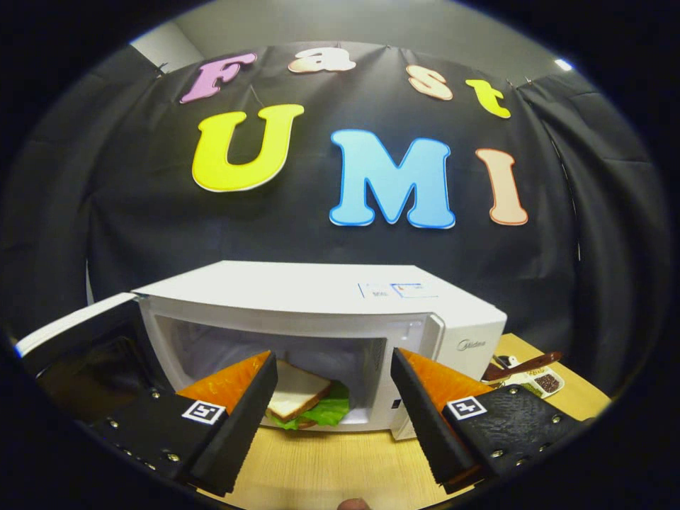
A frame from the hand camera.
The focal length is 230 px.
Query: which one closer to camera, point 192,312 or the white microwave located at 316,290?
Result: point 192,312
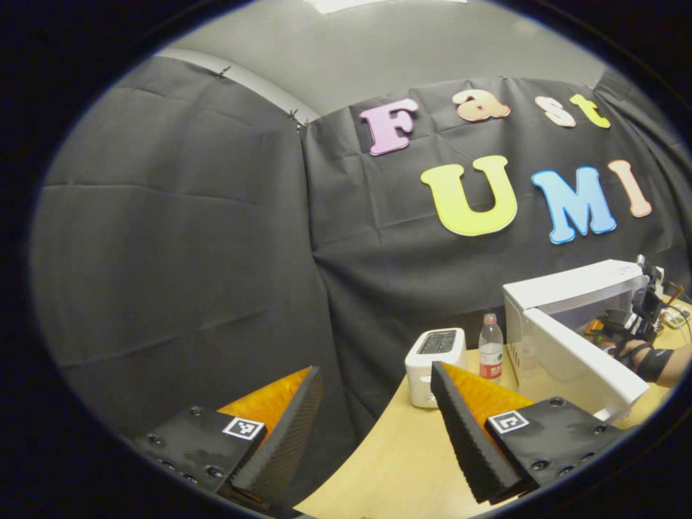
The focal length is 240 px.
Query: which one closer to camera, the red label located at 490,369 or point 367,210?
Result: the red label located at 490,369
